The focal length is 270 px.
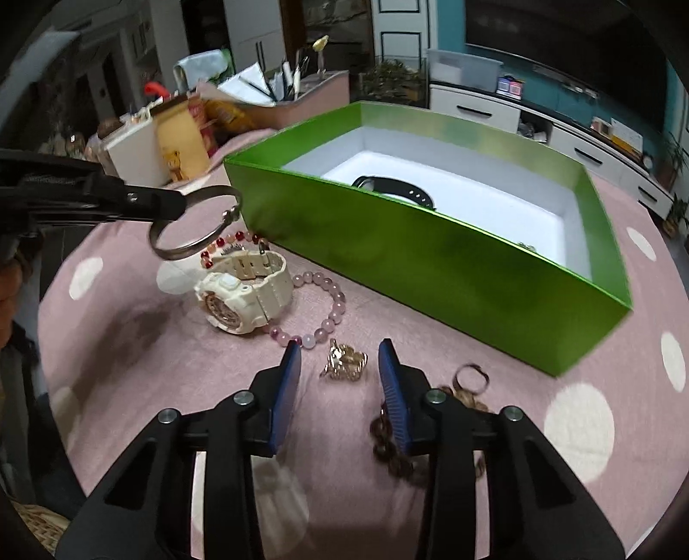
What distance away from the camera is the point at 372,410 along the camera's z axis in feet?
0.407

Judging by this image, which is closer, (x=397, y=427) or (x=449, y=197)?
(x=397, y=427)

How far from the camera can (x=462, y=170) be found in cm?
26.3

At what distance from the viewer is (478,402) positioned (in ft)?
0.371

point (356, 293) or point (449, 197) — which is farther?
point (449, 197)

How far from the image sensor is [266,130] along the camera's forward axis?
0.391 metres

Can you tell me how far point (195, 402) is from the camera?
12.9cm

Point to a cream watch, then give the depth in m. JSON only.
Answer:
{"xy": [241, 297], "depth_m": 0.135}

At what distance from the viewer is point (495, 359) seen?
13.3 centimetres

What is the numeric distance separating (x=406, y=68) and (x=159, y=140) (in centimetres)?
182.4

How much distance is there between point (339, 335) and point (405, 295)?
0.046 meters

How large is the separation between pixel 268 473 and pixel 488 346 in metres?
0.142

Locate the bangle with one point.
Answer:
(174, 253)

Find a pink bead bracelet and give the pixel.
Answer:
(323,315)

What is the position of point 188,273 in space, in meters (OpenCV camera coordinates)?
(-0.131, -0.006, 0.203)

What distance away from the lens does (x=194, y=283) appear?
0.638 feet

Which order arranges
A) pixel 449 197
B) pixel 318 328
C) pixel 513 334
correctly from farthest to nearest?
pixel 449 197
pixel 318 328
pixel 513 334

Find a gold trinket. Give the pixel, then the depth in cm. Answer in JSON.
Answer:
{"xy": [345, 366], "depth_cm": 13.2}

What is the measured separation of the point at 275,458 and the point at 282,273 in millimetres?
104

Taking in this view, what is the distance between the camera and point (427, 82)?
129.3cm

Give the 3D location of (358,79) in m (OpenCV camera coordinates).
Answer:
(0.254, -2.810, 2.951)
